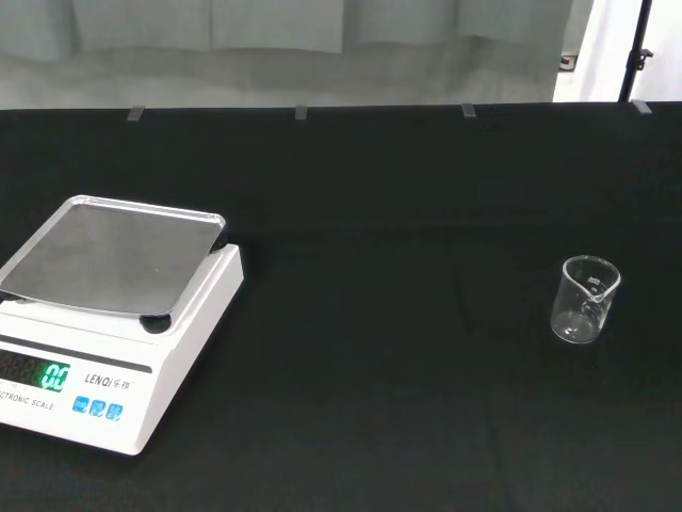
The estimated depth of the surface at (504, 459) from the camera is 56 cm.
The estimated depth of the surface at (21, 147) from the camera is 95 cm.
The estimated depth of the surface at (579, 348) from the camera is 66 cm.
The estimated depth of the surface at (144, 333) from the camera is 59 cm.
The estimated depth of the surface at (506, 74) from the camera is 120 cm.
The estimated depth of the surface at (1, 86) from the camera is 123 cm.
